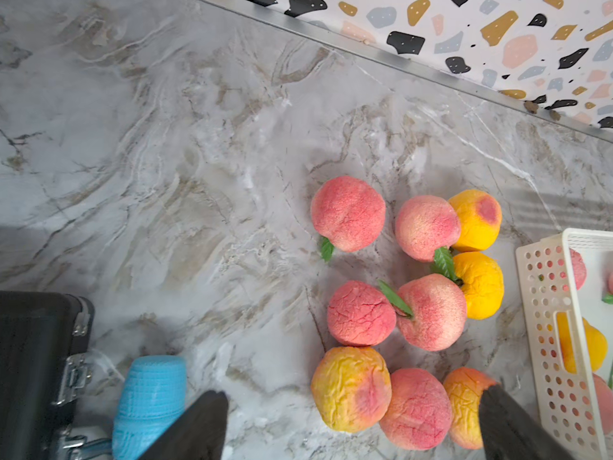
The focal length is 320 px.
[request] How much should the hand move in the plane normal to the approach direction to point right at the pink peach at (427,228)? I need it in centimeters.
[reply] The alignment correction needed for the pink peach at (427,228) in the end effector's frame is 7.7 centimetres to the right and 6.7 centimetres down.
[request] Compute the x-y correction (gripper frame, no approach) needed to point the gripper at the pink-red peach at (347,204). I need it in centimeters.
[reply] It's 0.5 centimetres to the left and 3.4 centimetres down in the gripper's frame.
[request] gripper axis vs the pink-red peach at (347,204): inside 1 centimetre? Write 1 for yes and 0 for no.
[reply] 0
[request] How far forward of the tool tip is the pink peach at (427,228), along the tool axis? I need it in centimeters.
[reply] Close to 23.2 centimetres.
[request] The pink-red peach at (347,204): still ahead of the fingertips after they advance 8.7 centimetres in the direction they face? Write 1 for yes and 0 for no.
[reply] 1
